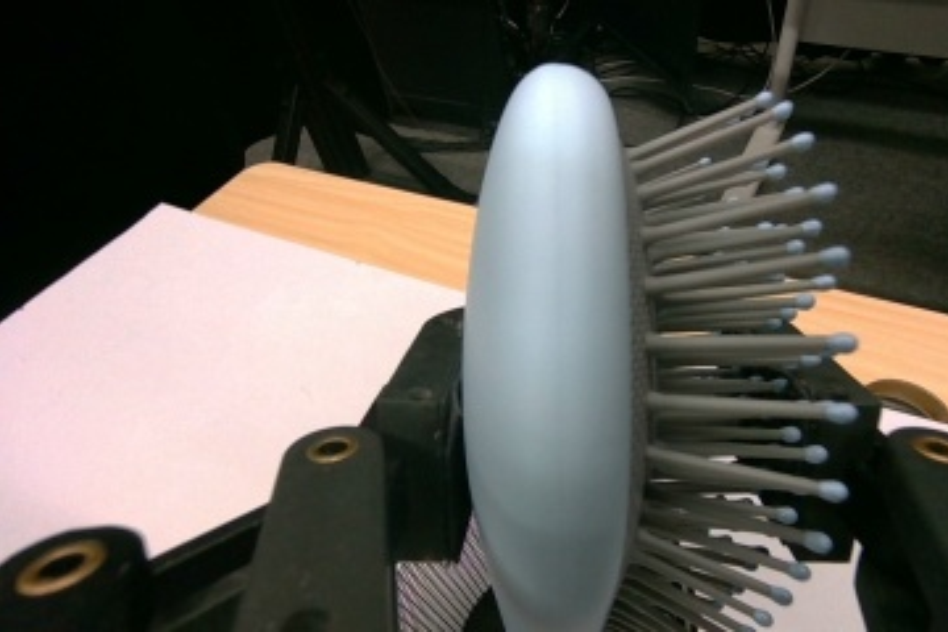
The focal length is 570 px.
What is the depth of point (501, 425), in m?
0.06
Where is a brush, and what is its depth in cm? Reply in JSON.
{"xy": [612, 275], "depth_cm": 6.5}
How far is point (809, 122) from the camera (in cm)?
156.0
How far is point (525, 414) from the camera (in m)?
0.06
